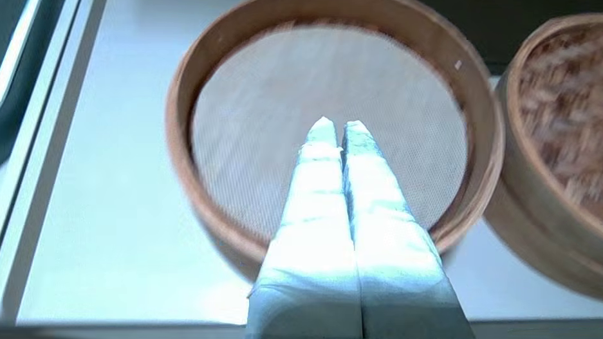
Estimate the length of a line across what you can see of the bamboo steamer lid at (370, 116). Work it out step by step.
True size ≈ 24.1 cm
Opposite edges: (168, 144), (494, 100)
Size in the image = sqrt((494 - 168)^2 + (144 - 100)^2) = 329 px
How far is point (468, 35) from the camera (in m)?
0.48
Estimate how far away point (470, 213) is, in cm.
27.5
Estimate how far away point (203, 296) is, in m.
0.36
